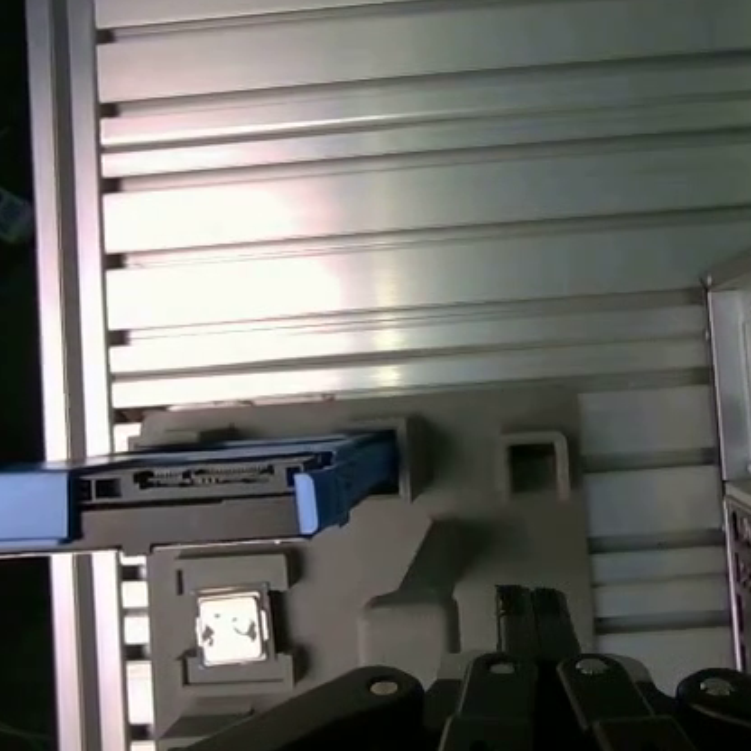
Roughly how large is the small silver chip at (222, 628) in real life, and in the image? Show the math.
Real size ~ 3.4 cm
Edges: (195, 631), (267, 625)
Size in pixels = sqrt((267 - 195)**2 + (631 - 625)**2) = 72 px
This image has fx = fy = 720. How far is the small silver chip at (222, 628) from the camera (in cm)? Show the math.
Depth = focal length * real size / size in pixels = 720 * 3.4 / 72 = 34.0 cm
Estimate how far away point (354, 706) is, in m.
0.097
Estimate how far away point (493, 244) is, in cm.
36.0
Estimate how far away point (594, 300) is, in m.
0.357
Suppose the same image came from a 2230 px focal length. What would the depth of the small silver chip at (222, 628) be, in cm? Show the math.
Depth = focal length * real size / size in pixels = 2230 * 3.4 / 72 = 105.3 cm
